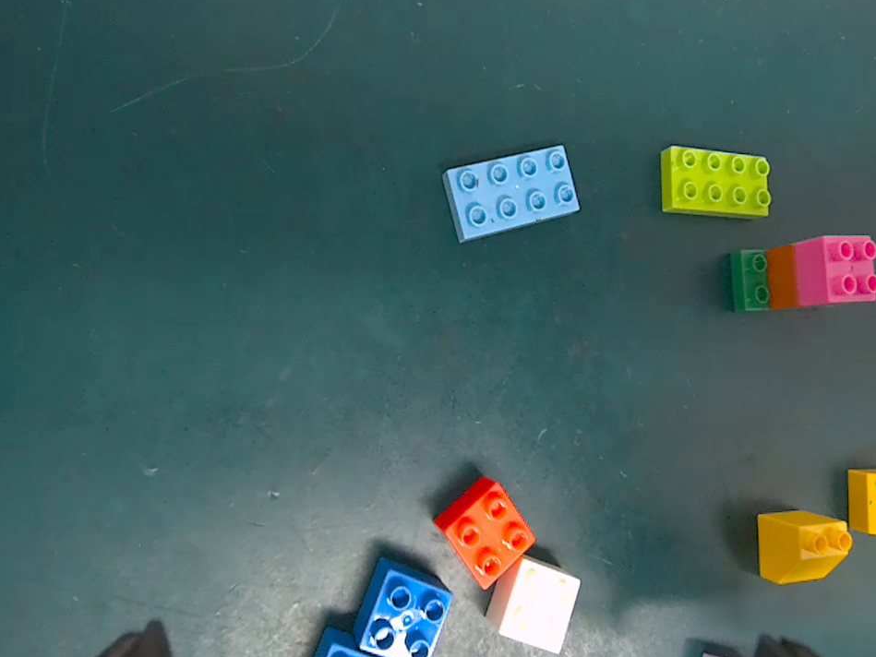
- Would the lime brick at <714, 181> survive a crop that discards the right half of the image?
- No.
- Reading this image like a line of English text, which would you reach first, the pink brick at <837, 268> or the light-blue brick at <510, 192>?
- The light-blue brick.
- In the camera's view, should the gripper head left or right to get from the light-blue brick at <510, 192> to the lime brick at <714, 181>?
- Right.
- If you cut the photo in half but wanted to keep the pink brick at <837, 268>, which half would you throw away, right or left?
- Left.
